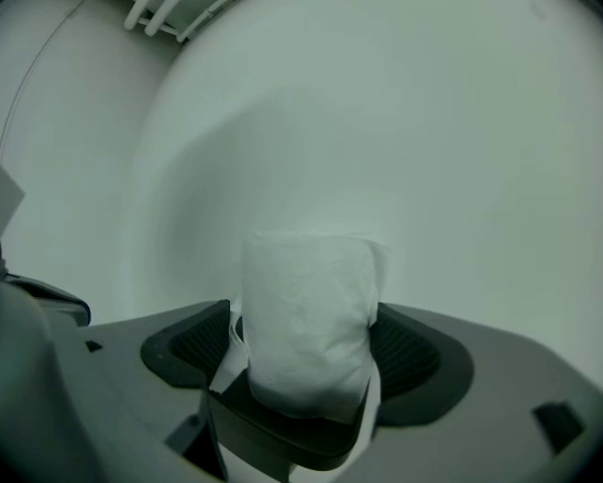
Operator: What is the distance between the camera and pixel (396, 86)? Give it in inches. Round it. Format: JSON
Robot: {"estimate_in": 4}
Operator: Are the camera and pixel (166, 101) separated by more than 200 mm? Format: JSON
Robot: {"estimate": true}
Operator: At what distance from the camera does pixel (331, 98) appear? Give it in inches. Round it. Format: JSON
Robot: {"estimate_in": 6}
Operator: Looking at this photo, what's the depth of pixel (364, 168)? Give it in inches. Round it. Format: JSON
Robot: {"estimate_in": 5}
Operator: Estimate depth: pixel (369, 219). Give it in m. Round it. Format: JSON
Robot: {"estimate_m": 0.13}
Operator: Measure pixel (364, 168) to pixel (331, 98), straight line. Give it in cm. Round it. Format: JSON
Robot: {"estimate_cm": 9}
